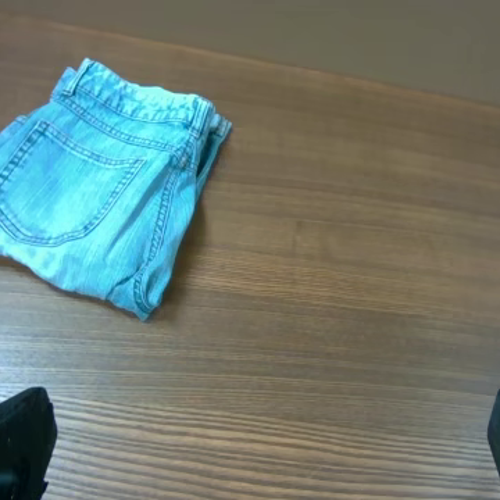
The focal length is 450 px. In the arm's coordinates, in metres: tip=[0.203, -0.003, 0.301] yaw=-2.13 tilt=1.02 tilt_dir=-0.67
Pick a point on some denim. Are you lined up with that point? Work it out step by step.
Denim: at (70, 200)
Spot straight below the gripper: (205, 495)
Offset right in the picture ~ -0.157 m
Offset up in the picture ~ 0.253 m
Picture right, in the arm's axes = (cos(yaw), sin(yaw)) = (cos(-2.13), sin(-2.13)) = (-0.531, -0.848)
Picture up, in the arm's axes = (-sin(yaw), cos(yaw)) = (0.848, -0.531)
Move = offset right * picture right + offset up * picture up = -0.157 * (-0.531, -0.848) + 0.253 * (0.848, -0.531) = (0.298, -0.001) m
New position = tip + move = (0.203, -0.003) + (0.298, -0.001) = (0.501, -0.004) m
Distance to move = sqrt(0.298**2 + (-0.001)**2) = 0.298 m
Lined up (within 0.02 m)? 0.298 >= 0.02, so no
